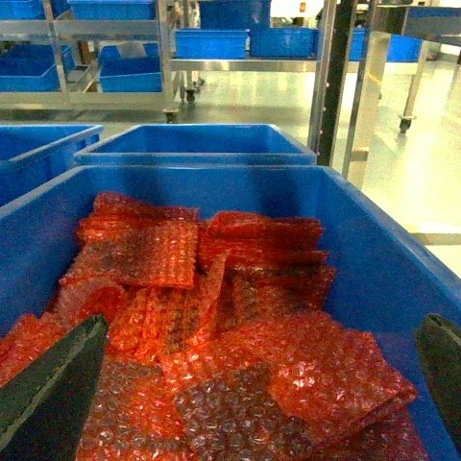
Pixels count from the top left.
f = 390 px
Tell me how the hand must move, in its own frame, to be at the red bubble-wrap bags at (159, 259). 7.8 centimetres to the left, 14.9 centimetres down, 25.7 centimetres forward
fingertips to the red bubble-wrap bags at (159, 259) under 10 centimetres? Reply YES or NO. NO
